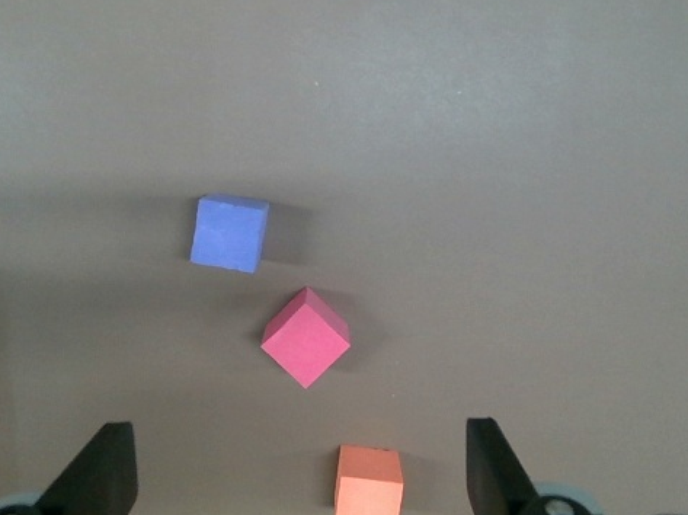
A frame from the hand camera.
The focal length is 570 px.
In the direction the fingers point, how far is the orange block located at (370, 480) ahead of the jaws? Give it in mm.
356 mm
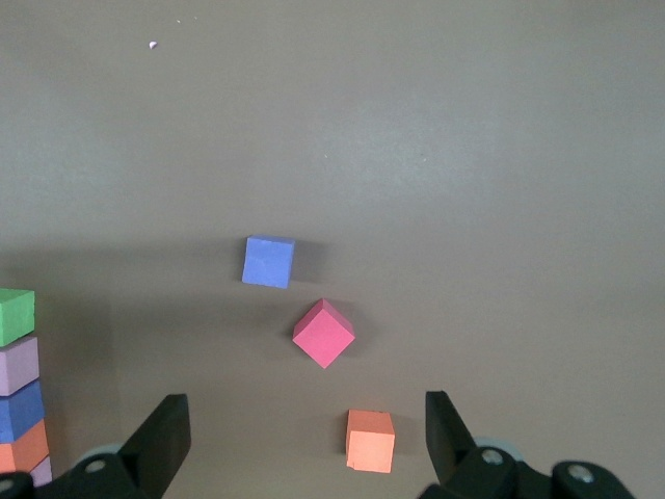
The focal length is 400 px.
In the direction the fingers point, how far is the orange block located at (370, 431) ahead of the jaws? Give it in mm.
365 mm
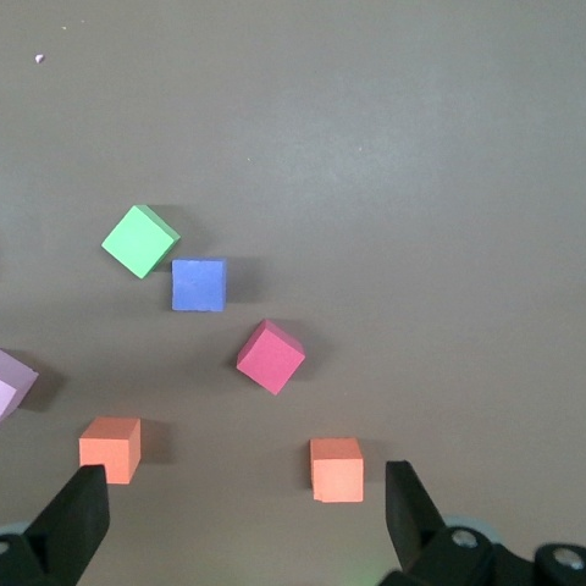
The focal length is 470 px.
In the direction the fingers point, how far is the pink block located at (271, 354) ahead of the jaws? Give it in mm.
388 mm
